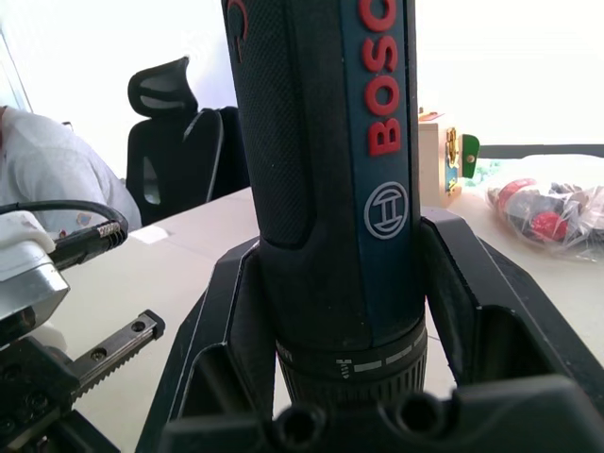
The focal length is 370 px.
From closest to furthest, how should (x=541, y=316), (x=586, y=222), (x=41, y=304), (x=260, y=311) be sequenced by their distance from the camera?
(x=541, y=316)
(x=260, y=311)
(x=41, y=304)
(x=586, y=222)

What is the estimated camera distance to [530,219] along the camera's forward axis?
42.9cm

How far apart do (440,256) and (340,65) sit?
0.04 metres

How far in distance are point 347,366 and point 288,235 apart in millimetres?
31

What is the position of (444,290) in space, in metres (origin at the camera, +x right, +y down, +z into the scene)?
(0.026, 0.012, 0.067)

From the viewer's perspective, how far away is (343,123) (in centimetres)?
6.3

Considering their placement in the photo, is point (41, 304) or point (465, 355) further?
point (41, 304)

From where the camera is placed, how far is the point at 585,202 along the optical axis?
1.345ft

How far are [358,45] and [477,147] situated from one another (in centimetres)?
65.5

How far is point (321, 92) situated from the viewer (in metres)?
0.06

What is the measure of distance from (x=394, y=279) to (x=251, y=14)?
56 mm

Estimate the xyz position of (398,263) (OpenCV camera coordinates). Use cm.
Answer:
(2.0, 0.8, 7.5)

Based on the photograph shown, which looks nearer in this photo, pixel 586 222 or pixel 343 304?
pixel 343 304

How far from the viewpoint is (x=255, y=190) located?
0.07 metres

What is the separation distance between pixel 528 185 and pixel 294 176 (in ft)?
1.55

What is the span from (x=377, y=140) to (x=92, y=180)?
3.186 feet

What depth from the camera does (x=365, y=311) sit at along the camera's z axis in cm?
7.4

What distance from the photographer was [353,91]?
6.2 centimetres

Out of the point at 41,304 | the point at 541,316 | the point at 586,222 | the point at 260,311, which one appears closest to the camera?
the point at 541,316

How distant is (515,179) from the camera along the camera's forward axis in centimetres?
48.1

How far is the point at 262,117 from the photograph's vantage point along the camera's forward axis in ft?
0.22

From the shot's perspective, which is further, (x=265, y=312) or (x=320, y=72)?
(x=265, y=312)

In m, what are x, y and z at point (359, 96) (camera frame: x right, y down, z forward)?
(0.010, -0.021, 0.062)
